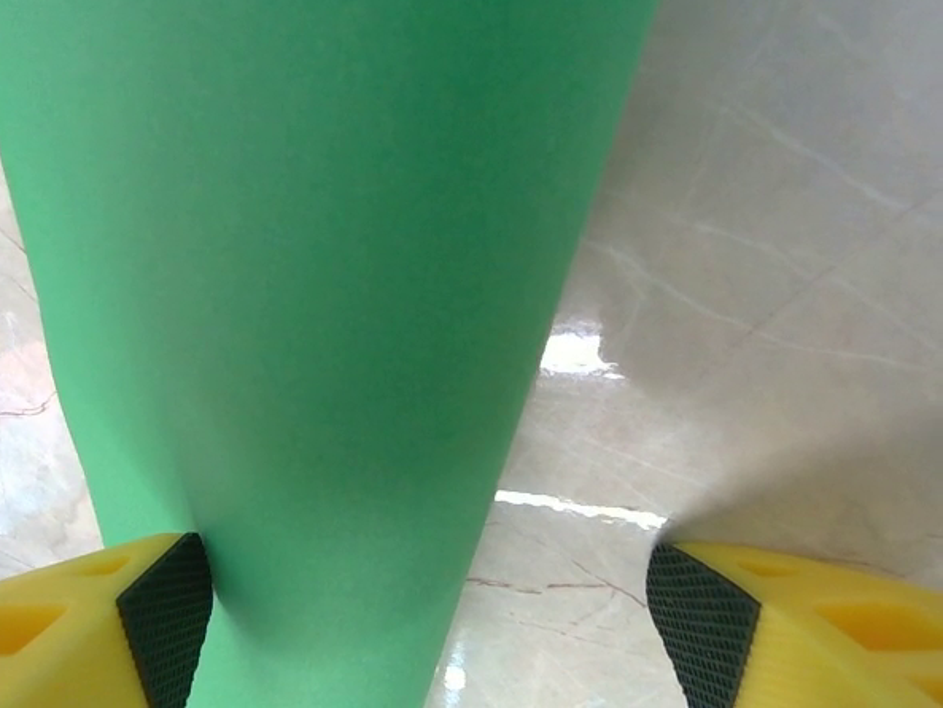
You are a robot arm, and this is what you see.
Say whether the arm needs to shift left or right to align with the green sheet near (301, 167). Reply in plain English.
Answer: Left, that's it.
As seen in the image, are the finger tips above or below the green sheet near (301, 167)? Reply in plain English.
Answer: In the image, the finger tips are below the green sheet near (301, 167).
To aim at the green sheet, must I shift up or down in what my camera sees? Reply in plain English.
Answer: Up in the wrist-cam view.
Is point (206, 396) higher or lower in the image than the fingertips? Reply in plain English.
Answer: In the image, point (206, 396) appears higher than the fingertips.
